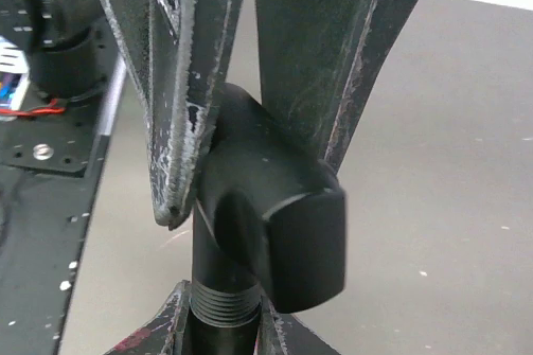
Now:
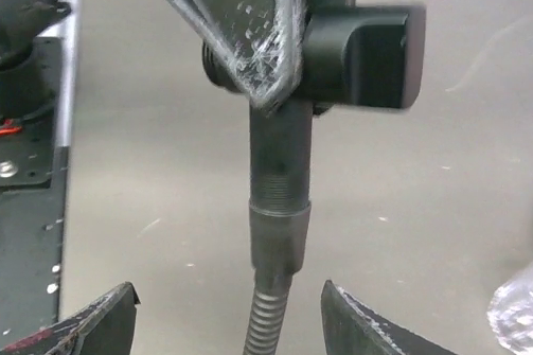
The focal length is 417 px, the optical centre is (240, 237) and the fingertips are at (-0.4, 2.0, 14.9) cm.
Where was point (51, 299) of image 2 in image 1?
[62, 297]
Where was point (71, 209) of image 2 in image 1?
[99, 204]
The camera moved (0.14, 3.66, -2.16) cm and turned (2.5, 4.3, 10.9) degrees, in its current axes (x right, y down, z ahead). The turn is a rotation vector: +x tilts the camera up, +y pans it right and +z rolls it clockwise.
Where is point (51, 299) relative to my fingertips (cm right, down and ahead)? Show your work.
Match in image 1: (62, 297)
Lens distortion: small
With the camera's turn undone = (62, 297) rotated by (-2.5, -4.3, -10.9) degrees = (39, 355)
Shift in y = 355 - 299 = 56 px
Pixels from centre = 355 - 237 = 118 px
Depth = (focal length * move down - pixels from centre * move ahead) / shift = (417 * 3.66 - 118 * (-2.16)) / 56 = (1526.22 - (-254.88)) / 56 = 1781.1 / 56 = 31.8 cm
Right of the camera = (x - centre x) * depth / focal length = (51 - 240) * 31.8 / 417 = -14.4 cm
Down from the camera = (y - centre y) * depth / focal length = (299 - 237) * 31.8 / 417 = 4.7 cm
Offset = (right, down, depth) - fingertips = (-14.4, 4.7, 31.8) - (-0.4, 2.0, 14.9) = (-14.0, 2.7, 16.9) cm
Between the fingers? no
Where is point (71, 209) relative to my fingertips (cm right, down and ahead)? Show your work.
Match in image 1: (99, 204)
Lens distortion: small
With the camera's turn undone = (99, 204) rotated by (-2.5, -4.3, -10.9) degrees = (61, 252)
Shift in y = 252 - 209 = 43 px
Pixels from centre = 252 - 237 = 15 px
Depth = (focal length * move down - pixels from centre * move ahead) / shift = (417 * 3.66 - 15 * (-2.16)) / 43 = (1526.22 - (-32.4)) / 43 = 1558.62 / 43 = 36.2 cm
Right of the camera = (x - centre x) * depth / focal length = (71 - 240) * 36.2 / 417 = -14.7 cm
Down from the camera = (y - centre y) * depth / focal length = (209 - 237) * 36.2 / 417 = -2.4 cm
Offset = (right, down, depth) - fingertips = (-14.7, -2.4, 36.2) - (-0.4, 2.0, 14.9) = (-14.3, -4.4, 21.3) cm
Between the fingers? no
